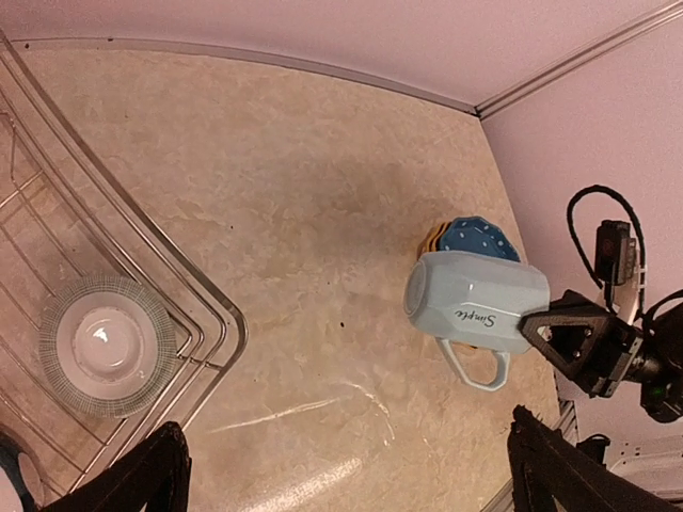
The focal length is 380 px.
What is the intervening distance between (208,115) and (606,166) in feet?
2.423

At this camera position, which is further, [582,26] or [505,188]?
[505,188]

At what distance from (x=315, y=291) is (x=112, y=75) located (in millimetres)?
325

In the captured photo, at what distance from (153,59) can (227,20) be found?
10.8 cm

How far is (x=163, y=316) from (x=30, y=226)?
15.5cm

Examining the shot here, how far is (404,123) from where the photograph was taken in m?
0.589

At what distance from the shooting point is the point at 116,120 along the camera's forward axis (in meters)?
0.311

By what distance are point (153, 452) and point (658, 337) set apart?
0.380m

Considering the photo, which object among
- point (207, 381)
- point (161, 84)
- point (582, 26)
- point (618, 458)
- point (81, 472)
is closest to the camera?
point (81, 472)

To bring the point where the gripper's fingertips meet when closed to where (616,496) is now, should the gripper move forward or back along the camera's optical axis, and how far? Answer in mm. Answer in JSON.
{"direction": "back", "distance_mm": 46}

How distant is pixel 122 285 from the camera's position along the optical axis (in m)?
0.230

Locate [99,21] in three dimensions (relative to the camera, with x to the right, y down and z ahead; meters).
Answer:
(-0.276, -0.267, 0.307)

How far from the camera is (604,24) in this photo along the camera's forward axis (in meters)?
0.509

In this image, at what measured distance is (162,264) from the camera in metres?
0.312

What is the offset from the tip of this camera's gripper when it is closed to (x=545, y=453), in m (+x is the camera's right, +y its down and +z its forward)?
(0.047, -0.004, -0.023)

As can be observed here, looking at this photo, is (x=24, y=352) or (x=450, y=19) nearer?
(x=24, y=352)

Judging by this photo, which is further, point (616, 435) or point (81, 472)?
point (616, 435)

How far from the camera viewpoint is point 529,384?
62.9cm

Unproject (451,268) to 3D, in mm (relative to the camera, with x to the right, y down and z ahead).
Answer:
(83, 9, 280)

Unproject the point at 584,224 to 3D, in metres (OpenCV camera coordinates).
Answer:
(0.514, -0.069, 0.689)

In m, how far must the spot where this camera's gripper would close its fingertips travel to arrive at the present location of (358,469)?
0.333

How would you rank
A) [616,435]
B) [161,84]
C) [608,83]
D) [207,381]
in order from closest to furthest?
[207,381]
[161,84]
[608,83]
[616,435]

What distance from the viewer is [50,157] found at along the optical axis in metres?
0.263

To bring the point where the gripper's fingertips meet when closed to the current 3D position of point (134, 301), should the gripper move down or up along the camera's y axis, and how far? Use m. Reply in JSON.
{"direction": "up", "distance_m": 0.021}

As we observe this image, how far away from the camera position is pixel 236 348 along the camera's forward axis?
333mm

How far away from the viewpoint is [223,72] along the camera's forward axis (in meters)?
0.402

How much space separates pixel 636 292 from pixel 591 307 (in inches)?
1.82
